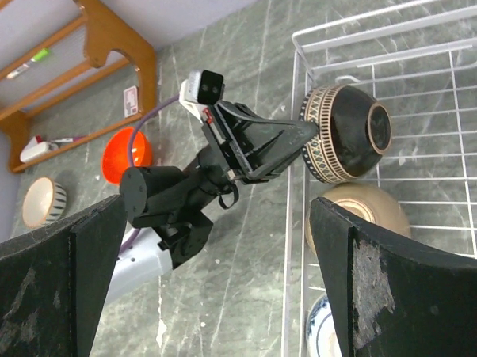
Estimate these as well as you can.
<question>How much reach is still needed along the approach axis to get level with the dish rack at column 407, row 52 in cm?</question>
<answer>31.7</answer>
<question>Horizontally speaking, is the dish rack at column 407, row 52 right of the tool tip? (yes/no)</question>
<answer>yes</answer>
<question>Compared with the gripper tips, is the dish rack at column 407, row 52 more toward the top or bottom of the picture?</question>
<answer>top</answer>
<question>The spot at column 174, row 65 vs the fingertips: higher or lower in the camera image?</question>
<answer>higher</answer>
